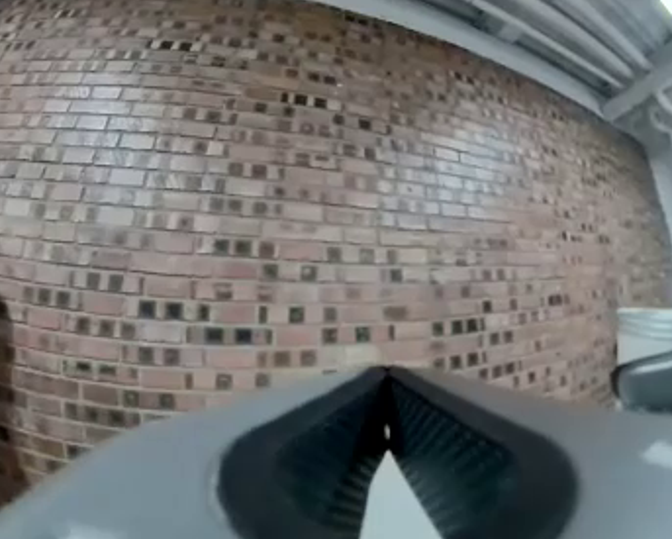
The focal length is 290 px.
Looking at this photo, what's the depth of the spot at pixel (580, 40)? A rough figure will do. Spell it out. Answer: thirty-nine inches
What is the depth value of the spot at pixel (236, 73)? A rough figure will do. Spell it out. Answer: thirty-two inches
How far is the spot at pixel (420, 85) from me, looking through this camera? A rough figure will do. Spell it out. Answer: thirty-nine inches
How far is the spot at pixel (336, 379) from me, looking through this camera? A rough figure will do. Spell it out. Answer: four inches
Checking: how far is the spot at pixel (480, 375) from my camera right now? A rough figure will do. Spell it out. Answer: thirty-five inches
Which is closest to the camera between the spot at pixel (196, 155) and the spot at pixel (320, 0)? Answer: the spot at pixel (196, 155)
